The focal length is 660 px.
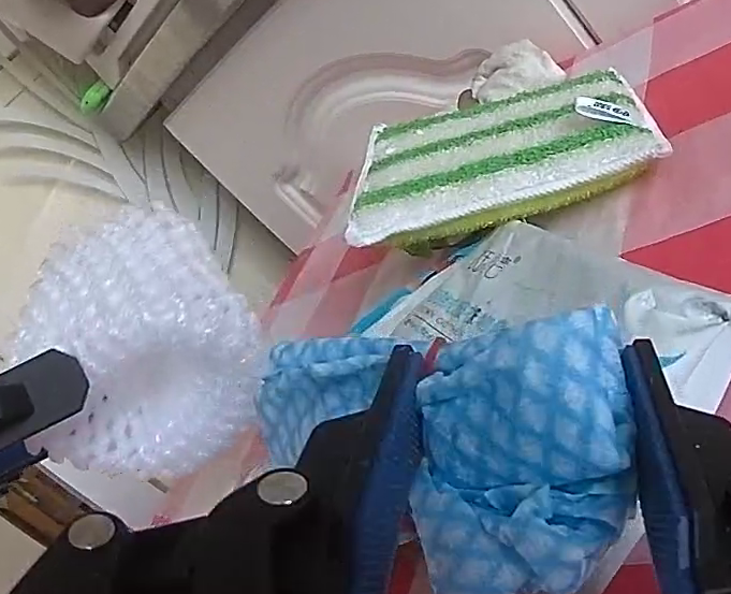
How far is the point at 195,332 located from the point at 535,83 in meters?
0.238

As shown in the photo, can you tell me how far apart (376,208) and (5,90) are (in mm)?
554

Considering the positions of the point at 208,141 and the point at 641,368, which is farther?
the point at 208,141

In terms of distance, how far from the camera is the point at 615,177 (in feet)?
0.769

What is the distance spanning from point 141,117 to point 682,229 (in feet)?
1.732

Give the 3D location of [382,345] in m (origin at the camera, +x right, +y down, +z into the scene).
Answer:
(0.004, 0.011, 0.148)

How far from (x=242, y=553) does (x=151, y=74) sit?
0.541m

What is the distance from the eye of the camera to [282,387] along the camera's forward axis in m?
0.159

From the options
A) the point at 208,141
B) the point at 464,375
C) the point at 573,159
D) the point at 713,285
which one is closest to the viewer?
the point at 464,375

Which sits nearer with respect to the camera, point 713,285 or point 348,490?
point 348,490

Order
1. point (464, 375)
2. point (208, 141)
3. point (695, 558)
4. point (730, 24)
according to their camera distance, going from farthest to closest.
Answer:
point (208, 141), point (730, 24), point (464, 375), point (695, 558)

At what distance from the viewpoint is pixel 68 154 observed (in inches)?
25.23

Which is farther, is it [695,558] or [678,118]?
[678,118]

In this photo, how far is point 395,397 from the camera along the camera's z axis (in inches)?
4.31

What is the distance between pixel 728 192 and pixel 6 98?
0.678 m

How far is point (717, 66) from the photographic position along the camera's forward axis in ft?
0.795

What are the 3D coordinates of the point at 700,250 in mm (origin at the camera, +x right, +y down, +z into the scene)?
(107, -13, 192)

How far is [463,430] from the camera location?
0.113 metres

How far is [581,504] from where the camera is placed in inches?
4.07

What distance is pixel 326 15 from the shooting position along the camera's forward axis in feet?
1.436

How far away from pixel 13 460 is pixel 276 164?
17.12 inches

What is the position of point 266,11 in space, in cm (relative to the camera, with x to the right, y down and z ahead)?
(-8.2, -20.7, 45.7)

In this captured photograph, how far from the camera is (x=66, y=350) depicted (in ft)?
0.591
